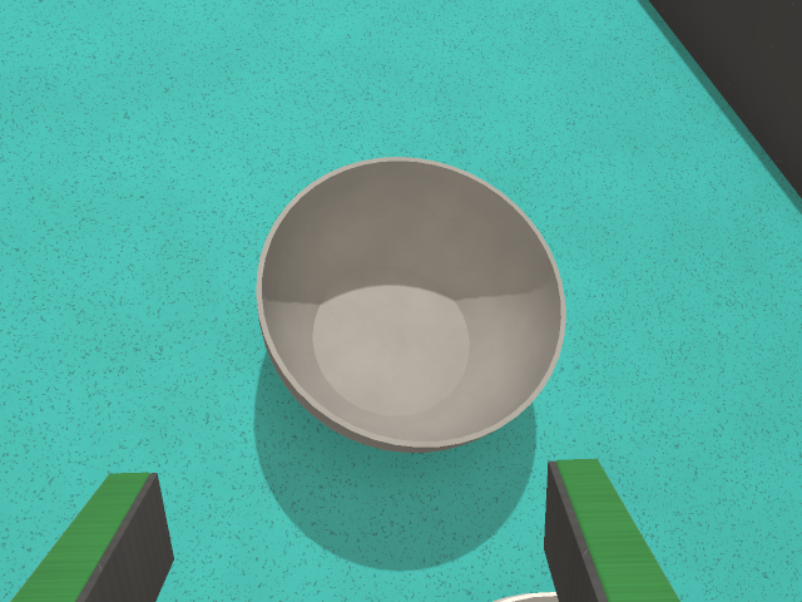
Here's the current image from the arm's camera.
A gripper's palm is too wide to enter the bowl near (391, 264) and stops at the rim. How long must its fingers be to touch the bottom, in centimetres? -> 8
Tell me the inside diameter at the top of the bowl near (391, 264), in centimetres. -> 17
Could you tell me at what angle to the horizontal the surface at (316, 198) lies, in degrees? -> 86
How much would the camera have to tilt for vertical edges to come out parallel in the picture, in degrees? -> 65
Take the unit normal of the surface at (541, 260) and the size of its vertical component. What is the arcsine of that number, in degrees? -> 3
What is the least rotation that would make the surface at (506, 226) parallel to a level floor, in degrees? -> 84
